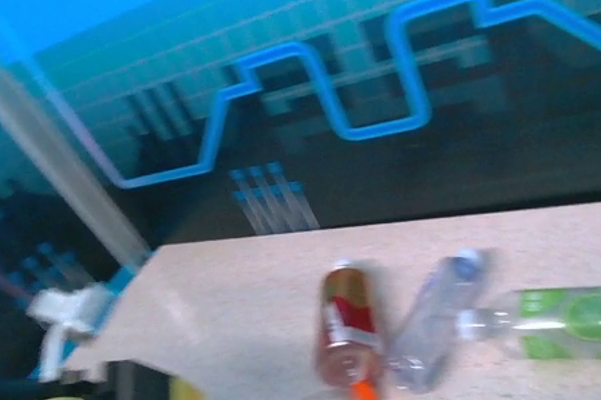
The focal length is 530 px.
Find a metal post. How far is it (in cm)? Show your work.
Position in the image: (27, 123)
Opposite edges: (5, 130), (37, 103)
Size in pixels = √((37 − 5)² + (130 − 103)²) = 42 px
Real size ≈ 6.9 cm
Depth = focal length × real size / size in pixels = 530 × 6.9 / 42 = 87.1 cm
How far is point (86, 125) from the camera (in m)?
0.884
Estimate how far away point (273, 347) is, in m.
0.674
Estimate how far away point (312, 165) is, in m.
0.776
